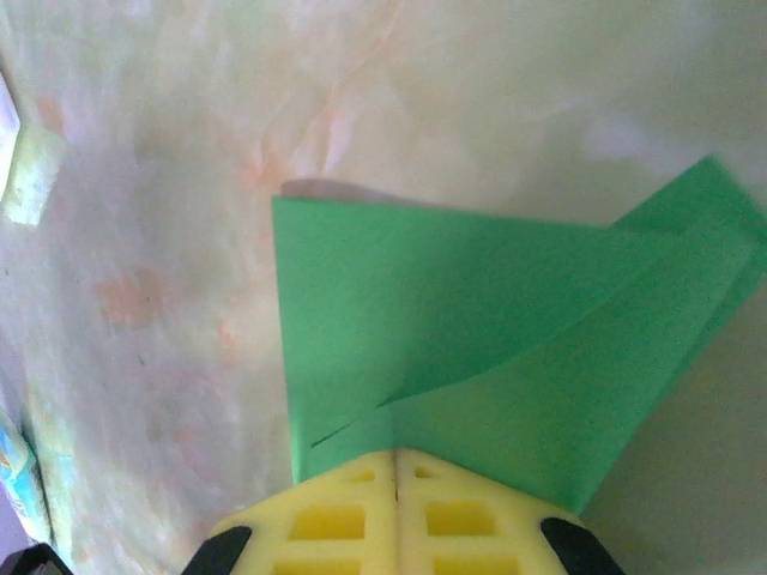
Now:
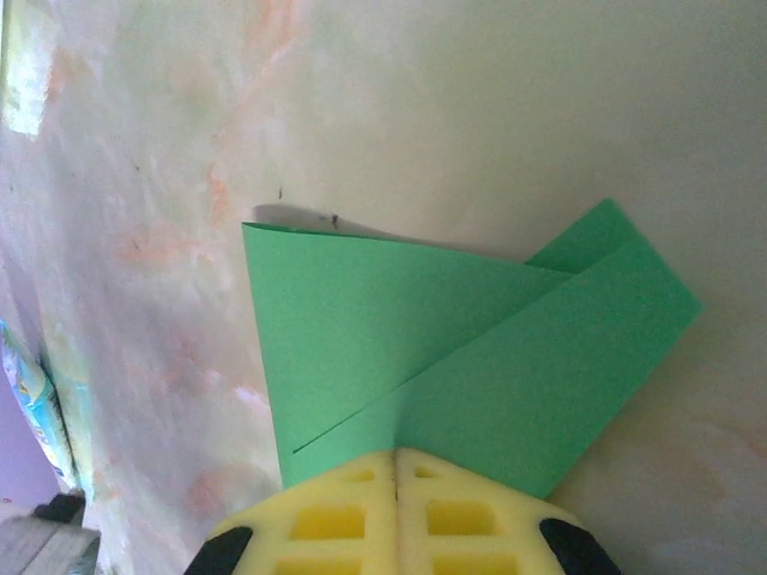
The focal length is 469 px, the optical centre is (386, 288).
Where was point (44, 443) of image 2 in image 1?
[23, 516]
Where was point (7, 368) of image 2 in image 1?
out of view
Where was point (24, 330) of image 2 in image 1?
[6, 398]
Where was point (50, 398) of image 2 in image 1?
[32, 470]
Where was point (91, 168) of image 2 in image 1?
[95, 276]
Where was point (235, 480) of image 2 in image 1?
out of view
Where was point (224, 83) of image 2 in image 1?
[235, 247]
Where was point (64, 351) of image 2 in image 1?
[51, 427]
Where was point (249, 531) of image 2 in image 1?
on the gripper
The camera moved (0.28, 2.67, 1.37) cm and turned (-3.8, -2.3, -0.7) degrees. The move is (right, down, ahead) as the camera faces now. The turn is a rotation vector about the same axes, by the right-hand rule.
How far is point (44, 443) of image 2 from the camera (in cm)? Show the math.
Match in image 1: (23, 516)
Lens distortion: small
With the camera's turn undone = (23, 516) rotated by (3.8, 2.3, 0.7) degrees = (59, 469)
Parallax in y = 469 − 443 = 26 px
Pixels from centre = 469 − 288 = 181 px
Depth = (focal length × move down − pixels from centre × move ahead) ÷ parallax = (469 × 2.67 − 181 × 1.37) ÷ 26 = (1252.23 − 247.97) ÷ 26 = 1004.26 ÷ 26 = 38.6 cm
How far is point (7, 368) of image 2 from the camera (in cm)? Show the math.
Match in image 1: out of view, so can't triangulate
Depth ≈ 37.0 cm
